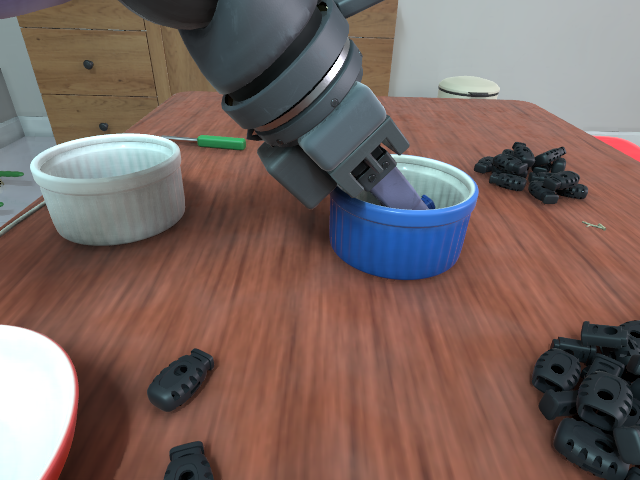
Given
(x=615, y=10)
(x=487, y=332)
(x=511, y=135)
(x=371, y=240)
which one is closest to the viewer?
(x=487, y=332)

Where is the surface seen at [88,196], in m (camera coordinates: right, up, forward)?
(-0.137, 0.026, 0.246)

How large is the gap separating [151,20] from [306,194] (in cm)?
10.2

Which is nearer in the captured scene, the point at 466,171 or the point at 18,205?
the point at 466,171

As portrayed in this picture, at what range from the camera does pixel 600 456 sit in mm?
144

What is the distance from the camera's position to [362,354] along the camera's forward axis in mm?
194

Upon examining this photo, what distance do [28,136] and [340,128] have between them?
251.7cm

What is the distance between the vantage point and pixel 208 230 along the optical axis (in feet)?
0.942

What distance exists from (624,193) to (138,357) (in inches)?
15.60

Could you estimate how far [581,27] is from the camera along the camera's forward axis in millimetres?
1899

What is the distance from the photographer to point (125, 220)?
260mm

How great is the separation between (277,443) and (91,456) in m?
0.067

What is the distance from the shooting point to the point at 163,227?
0.281 metres

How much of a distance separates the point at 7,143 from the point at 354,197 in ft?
7.909

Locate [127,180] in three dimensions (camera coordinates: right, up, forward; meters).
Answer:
(-0.115, 0.035, 0.248)

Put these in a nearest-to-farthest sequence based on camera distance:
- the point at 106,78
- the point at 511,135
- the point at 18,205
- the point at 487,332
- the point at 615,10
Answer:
the point at 487,332, the point at 511,135, the point at 18,205, the point at 106,78, the point at 615,10

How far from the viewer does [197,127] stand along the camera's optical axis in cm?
48.7

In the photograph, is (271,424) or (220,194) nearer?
(271,424)

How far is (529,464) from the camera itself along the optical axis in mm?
151

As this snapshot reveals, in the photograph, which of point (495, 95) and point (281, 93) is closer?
point (281, 93)

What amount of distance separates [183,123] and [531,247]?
40.3cm

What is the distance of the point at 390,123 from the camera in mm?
192

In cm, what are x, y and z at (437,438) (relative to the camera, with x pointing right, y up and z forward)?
(4.5, -7.6, 15.9)
